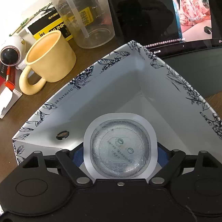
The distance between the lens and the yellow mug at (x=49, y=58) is 19.4 cm.
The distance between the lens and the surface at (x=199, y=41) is 17.5 cm.
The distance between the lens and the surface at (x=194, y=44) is 17.9 cm.
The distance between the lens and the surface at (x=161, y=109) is 14.7 cm.
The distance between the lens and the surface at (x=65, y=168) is 7.0 cm.
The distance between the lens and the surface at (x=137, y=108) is 17.7 cm.
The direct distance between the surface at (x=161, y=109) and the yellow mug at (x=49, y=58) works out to 20.1 cm.
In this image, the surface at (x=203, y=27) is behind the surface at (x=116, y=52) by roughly 5.5 cm.
